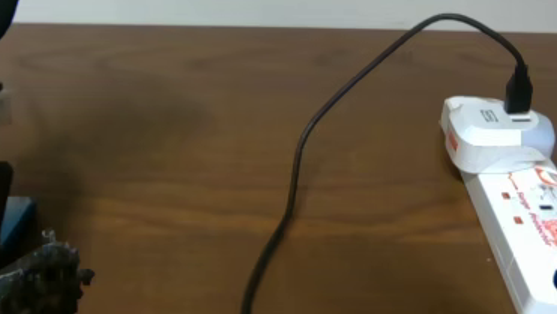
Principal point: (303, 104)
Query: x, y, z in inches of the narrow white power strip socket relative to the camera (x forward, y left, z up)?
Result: [12.3, -5.6, -2.5]
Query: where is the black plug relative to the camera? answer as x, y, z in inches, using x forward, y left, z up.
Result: [13.1, -5.8, 0.4]
